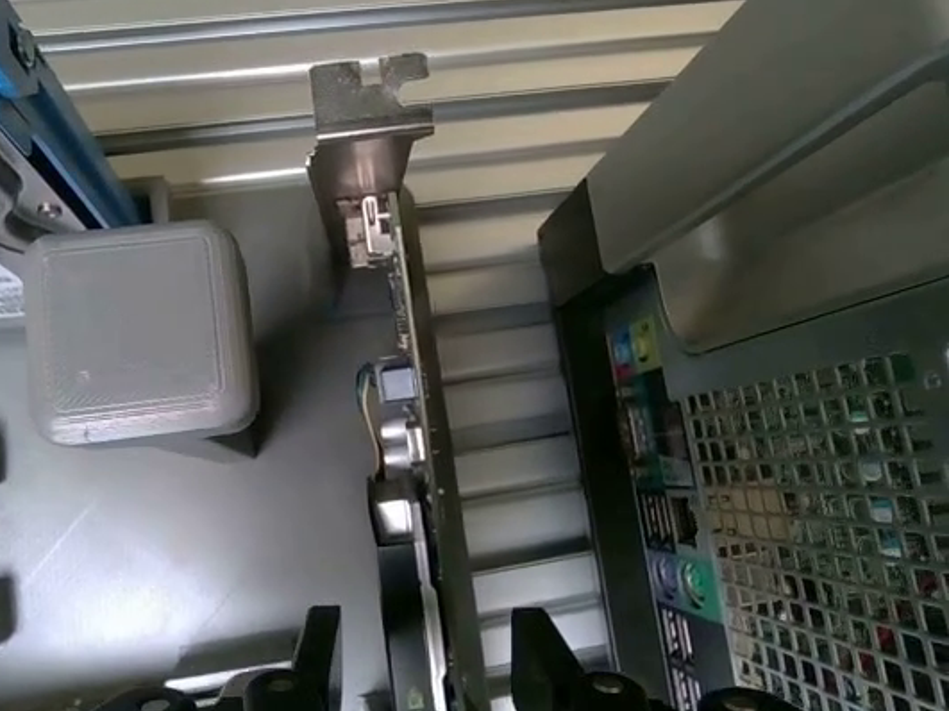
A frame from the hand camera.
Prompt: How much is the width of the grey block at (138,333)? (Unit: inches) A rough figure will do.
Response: The grey block at (138,333): about 1 inch.

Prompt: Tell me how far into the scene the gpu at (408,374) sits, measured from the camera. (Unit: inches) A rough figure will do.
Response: I'd say 6 inches.

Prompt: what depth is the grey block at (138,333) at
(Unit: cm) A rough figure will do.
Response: Somewhere near 9 centimeters.

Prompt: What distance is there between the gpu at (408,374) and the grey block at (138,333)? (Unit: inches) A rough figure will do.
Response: Approximately 3 inches.

